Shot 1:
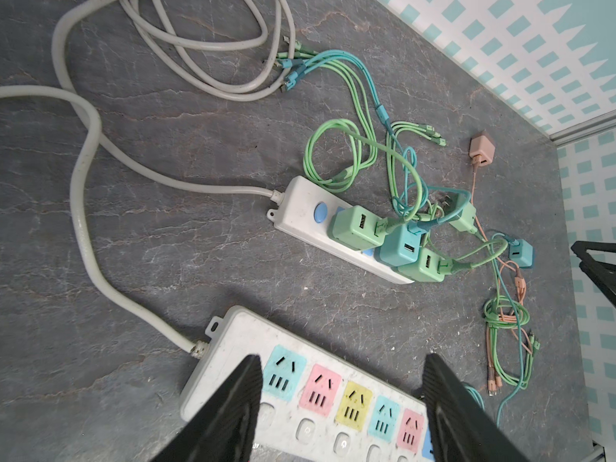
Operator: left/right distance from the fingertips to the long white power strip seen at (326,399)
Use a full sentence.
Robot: Compared with the fingertips, the long white power strip seen at (326,399) sits off to the side by 1.1 centimetres to the left.
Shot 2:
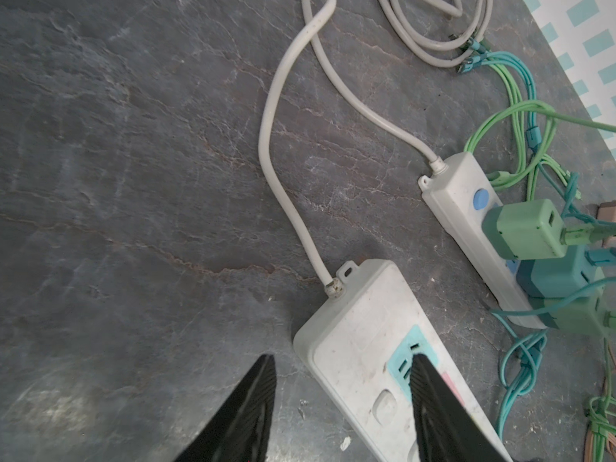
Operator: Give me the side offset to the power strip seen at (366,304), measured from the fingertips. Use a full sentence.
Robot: Seen from the wrist camera, the power strip seen at (366,304) is offset from the fingertips by 1.7 centimetres to the right.
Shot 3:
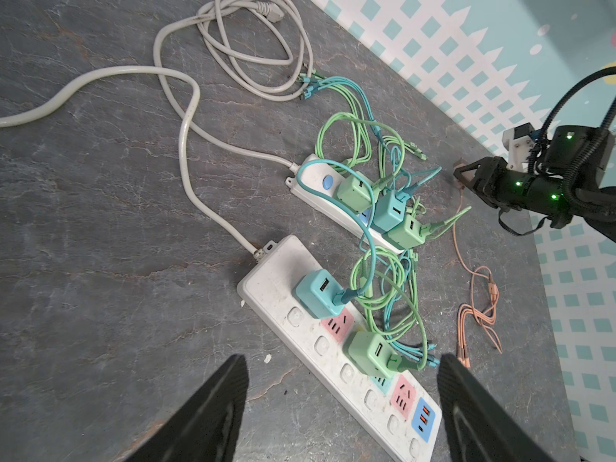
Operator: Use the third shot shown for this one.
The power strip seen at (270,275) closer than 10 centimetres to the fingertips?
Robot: no
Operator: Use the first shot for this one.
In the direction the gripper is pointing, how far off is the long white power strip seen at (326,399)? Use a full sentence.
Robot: The approach-axis offset between the TCP and the long white power strip seen at (326,399) is 8.3 centimetres.
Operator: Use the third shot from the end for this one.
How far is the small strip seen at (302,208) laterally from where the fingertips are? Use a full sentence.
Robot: With respect to the gripper tips, the lateral displacement of the small strip seen at (302,208) is 3.5 centimetres to the left.
